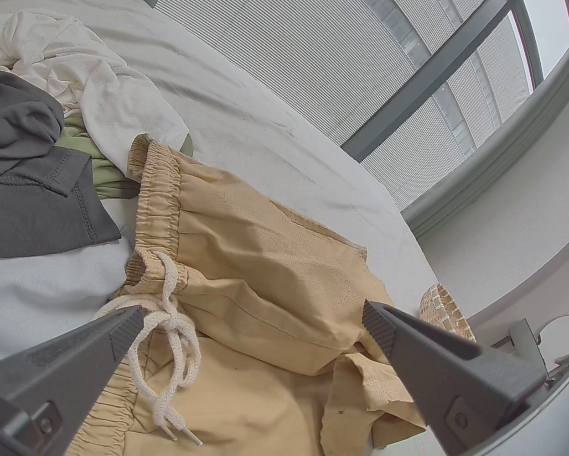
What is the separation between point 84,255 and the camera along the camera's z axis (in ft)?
0.38

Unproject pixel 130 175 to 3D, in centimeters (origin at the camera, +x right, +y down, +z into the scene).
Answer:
(-14.4, -4.7, 18.8)

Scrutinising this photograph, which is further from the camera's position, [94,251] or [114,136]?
[114,136]

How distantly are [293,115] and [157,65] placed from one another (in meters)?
0.65

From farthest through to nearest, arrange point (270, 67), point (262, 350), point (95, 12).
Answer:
point (270, 67) → point (95, 12) → point (262, 350)

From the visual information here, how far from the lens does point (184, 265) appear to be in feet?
0.50

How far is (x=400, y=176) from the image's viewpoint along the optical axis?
1.68 metres

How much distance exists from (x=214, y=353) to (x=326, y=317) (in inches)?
3.47

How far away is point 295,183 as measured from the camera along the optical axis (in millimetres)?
472

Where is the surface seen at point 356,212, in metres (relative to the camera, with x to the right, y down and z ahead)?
(0.204, -0.041, 0.665)

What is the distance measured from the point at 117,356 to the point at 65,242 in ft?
0.32

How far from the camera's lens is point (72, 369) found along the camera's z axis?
0.134ft

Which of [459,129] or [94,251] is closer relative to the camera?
[94,251]

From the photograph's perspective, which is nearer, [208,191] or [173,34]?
[208,191]

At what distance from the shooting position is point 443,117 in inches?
52.77

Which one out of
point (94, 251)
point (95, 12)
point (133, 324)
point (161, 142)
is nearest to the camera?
point (133, 324)

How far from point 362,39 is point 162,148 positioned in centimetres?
128.7

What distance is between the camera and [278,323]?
0.17 m

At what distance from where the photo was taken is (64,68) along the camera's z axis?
13.4 cm

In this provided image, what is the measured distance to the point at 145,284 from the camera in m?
0.12

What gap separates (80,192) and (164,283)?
101mm

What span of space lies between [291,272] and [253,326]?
0.159ft

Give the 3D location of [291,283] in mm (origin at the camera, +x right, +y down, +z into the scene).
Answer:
(5, 39, 169)
